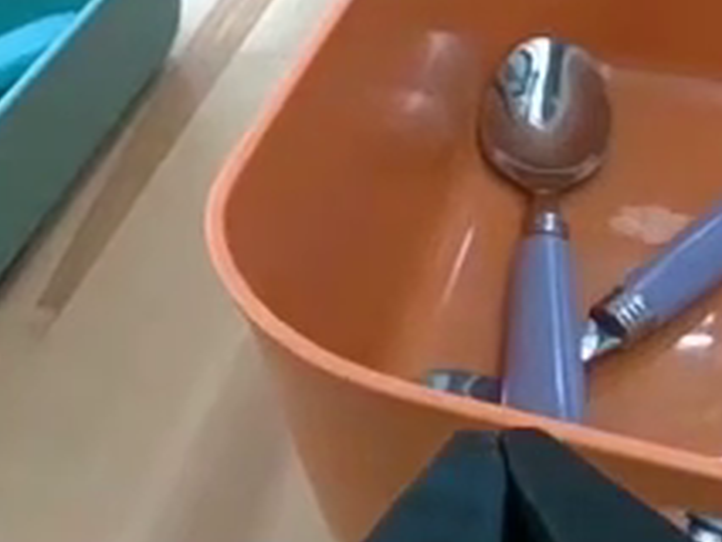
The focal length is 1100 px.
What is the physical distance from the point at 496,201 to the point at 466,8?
1.90 inches

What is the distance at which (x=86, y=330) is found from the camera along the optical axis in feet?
0.832

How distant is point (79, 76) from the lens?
261 mm

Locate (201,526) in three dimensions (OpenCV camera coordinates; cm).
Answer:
(-3.1, 5.0, 21.5)

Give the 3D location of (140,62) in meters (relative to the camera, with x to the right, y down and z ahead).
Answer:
(-0.059, -0.056, 0.300)

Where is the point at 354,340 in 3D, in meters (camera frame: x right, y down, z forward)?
(-0.001, 0.014, 0.227)

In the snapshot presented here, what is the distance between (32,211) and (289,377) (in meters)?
0.132

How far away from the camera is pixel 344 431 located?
152mm

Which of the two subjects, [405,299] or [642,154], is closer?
[405,299]

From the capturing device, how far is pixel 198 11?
0.351 metres

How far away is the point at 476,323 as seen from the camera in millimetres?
246

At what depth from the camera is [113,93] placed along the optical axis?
0.942 ft

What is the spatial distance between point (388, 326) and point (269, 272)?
66mm

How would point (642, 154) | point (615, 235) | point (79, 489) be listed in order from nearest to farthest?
point (79, 489), point (615, 235), point (642, 154)

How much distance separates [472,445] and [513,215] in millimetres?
178

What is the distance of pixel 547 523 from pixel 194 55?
0.272 m

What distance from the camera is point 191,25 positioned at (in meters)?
0.345

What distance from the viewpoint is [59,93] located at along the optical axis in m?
0.253

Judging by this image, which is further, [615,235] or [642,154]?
[642,154]

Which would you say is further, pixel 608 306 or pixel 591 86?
pixel 591 86

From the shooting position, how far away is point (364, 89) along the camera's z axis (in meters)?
0.215

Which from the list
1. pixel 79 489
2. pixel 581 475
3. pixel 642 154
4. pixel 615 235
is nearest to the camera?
pixel 581 475

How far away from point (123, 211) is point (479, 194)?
0.090m
